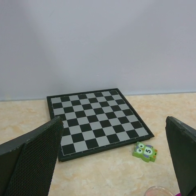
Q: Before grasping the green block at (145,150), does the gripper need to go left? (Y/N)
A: N.
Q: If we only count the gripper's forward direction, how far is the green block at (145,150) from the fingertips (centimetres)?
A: Roughly 14.7cm.
